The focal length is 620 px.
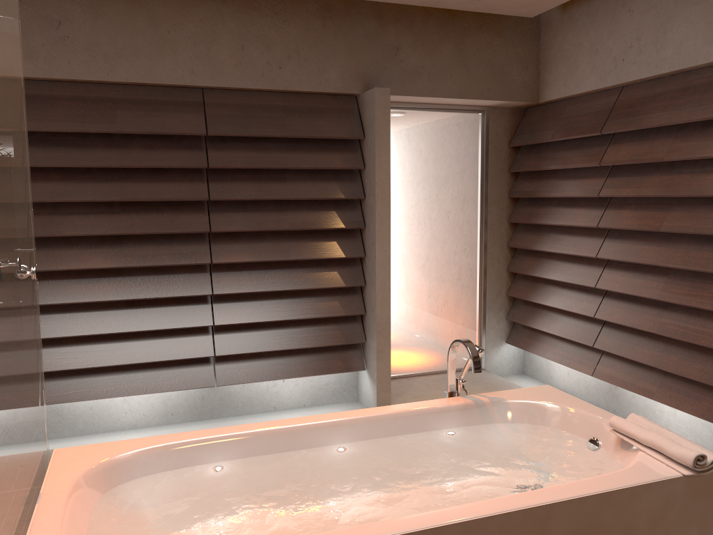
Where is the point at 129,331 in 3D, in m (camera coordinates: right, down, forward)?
(-1.32, 0.37, 3.58)

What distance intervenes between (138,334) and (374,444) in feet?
6.37

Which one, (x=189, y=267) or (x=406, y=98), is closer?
(x=189, y=267)

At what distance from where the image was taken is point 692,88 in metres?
3.24

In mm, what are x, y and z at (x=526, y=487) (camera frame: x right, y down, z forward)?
(539, 701, 1964)

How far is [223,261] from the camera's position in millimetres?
3714

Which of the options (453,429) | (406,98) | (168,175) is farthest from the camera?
(406,98)

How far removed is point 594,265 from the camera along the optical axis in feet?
13.0

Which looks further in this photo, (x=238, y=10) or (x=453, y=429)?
(x=238, y=10)

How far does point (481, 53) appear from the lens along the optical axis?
13.9 feet

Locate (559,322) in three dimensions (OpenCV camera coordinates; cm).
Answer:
(140, 38, 427)

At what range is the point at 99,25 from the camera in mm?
3427

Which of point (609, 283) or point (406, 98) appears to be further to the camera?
point (406, 98)

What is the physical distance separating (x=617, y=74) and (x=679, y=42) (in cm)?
45

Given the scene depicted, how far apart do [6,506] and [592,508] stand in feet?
4.99

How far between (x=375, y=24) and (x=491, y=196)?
1.54 m

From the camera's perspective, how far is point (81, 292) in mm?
3490

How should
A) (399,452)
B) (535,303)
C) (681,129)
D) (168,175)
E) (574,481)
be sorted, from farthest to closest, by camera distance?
(535,303) → (168,175) → (681,129) → (399,452) → (574,481)

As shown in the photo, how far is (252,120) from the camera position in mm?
3735

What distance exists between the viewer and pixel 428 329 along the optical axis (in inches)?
183

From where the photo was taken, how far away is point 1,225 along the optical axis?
1523mm

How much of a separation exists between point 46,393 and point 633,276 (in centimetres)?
344

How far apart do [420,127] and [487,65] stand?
61cm
